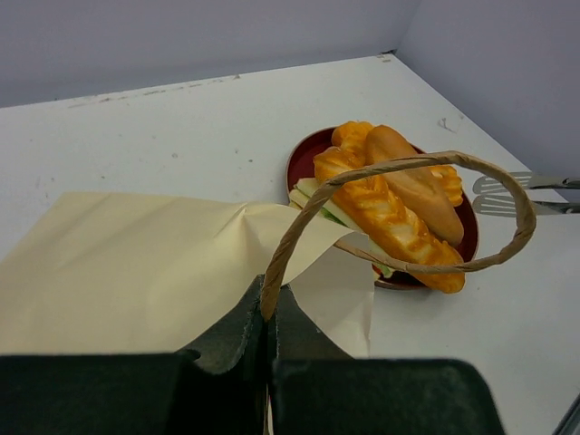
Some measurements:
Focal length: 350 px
Prompt: Of the spot at pixel (439, 337) and the spot at pixel (250, 339), which lies nearer to the camera?
Response: the spot at pixel (250, 339)

Prompt: What's the camera depth reading for the spot at pixel (496, 298)? Give it in millimetres.
Response: 488 mm

Prompt: How far is the spot at pixel (503, 339) from where the picture was taken? Give it in millimetres.
Response: 450 mm

Prompt: Guess how far the spot at pixel (546, 267) is from the lens. Give it in millimetres.
Response: 550 mm

Prompt: Need depth of the spot at pixel (515, 166) from the camera. Give it in millimetres.
Response: 710 mm

Prompt: distance from the spot at pixel (546, 267) to the spot at pixel (496, 298)? Give it in millimetres.
Response: 135 mm

